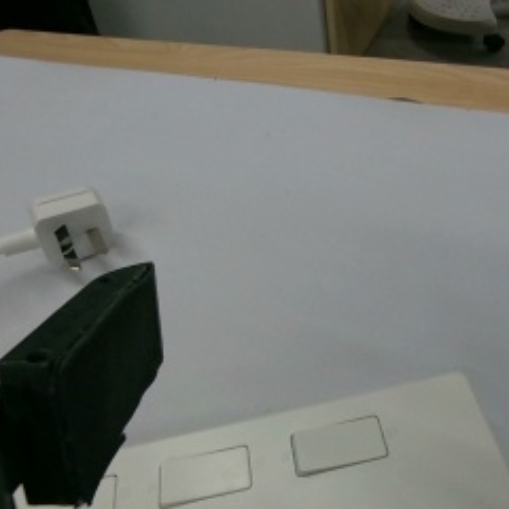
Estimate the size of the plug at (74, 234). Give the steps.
Physical span ≈ 3.7 cm
Opposite edges: (61, 193), (83, 260)
Span in pixels = √((83 − 61)² + (260 − 193)²) = 71 px
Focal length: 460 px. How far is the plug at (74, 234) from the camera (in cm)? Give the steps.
Depth = focal length × physical span / span in pixels = 460 × 3.7 / 71 = 24.0 cm
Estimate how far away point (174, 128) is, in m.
0.332
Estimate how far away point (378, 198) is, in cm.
25.7
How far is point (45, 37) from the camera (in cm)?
54.3
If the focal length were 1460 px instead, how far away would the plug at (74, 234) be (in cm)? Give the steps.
Depth = focal length × physical span / span in pixels = 1460 × 3.7 / 71 = 76.1 cm
